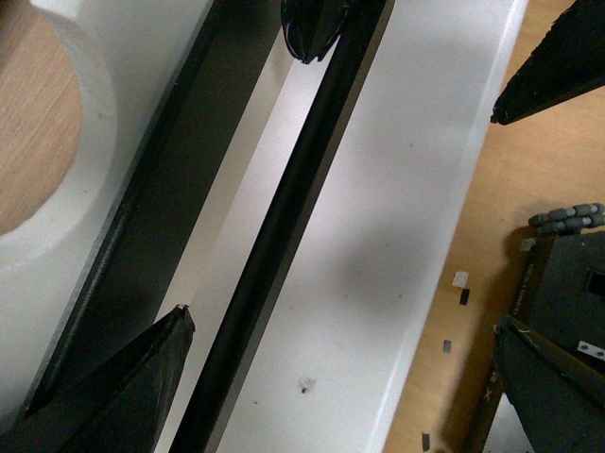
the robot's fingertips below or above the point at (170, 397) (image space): above
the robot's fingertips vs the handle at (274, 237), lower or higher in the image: lower
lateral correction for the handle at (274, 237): left
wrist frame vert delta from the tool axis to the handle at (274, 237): 0.022 m up
